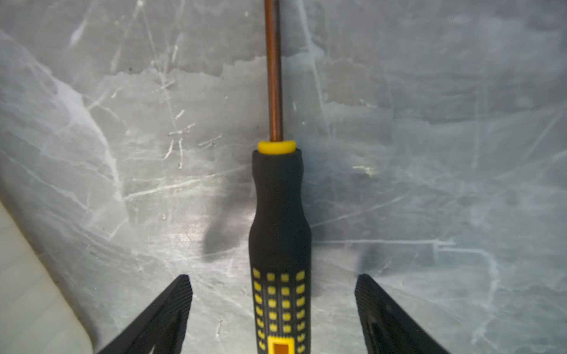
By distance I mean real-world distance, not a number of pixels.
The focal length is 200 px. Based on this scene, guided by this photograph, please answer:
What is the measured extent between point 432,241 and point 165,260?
0.134m

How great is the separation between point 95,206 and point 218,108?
8.3 cm

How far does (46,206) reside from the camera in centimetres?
10.4

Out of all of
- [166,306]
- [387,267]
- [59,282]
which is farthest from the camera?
[59,282]

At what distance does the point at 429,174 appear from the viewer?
81 mm

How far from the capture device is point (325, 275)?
103mm

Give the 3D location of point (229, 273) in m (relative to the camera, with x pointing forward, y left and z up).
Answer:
(0.108, 0.027, -0.051)

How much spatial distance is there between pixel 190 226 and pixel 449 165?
118 mm

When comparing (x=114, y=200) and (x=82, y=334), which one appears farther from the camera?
(x=82, y=334)

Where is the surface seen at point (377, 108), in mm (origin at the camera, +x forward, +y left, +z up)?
(74, -37, 22)

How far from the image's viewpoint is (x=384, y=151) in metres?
0.079

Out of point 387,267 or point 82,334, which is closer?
point 387,267

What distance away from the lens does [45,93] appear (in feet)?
0.276

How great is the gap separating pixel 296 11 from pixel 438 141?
69 millimetres

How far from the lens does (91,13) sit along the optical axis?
7.2 cm

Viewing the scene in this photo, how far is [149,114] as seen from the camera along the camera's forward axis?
3.26 inches

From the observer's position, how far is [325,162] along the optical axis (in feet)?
0.272

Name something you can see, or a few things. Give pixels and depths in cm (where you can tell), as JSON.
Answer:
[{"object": "screwdriver", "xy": [281, 214], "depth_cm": 7.3}, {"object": "bin", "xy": [27, 291]}]
